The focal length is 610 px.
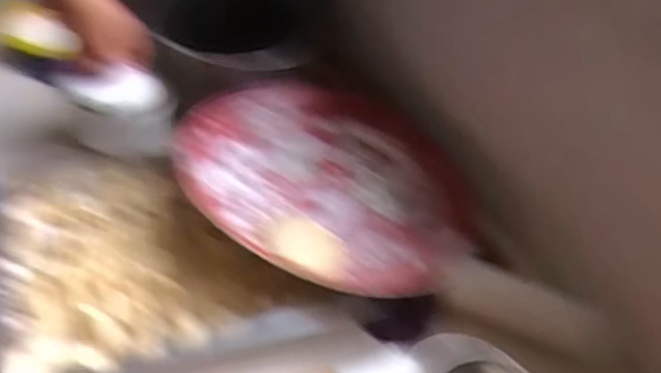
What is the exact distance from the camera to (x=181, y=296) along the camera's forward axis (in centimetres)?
63.5

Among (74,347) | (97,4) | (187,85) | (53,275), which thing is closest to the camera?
(74,347)

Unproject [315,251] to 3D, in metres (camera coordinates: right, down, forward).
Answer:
(-0.016, 0.070, 0.657)

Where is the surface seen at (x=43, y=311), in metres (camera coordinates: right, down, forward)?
(-0.284, 0.124, 0.600)

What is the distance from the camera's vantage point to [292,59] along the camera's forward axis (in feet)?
2.675

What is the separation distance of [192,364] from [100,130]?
0.336m

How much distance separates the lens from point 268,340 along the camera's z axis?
585 mm

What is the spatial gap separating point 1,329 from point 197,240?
0.700 feet

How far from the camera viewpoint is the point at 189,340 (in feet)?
1.927

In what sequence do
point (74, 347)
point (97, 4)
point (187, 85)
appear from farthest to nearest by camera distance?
point (187, 85) > point (97, 4) > point (74, 347)

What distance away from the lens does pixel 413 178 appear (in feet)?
2.619

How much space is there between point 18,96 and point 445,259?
0.646 meters

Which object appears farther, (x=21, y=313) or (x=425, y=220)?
(x=425, y=220)

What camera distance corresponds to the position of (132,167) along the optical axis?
2.451 feet

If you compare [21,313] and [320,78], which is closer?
[21,313]

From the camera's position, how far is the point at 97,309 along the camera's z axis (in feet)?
1.955

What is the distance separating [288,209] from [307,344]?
0.173 metres

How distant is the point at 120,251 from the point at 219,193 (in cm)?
12.6

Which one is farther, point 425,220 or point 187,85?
point 187,85

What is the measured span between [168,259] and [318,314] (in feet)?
0.600

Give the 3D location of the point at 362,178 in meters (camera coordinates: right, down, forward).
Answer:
(0.041, -0.011, 0.777)

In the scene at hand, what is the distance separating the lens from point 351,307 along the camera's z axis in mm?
611

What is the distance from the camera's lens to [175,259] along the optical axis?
2.199 feet
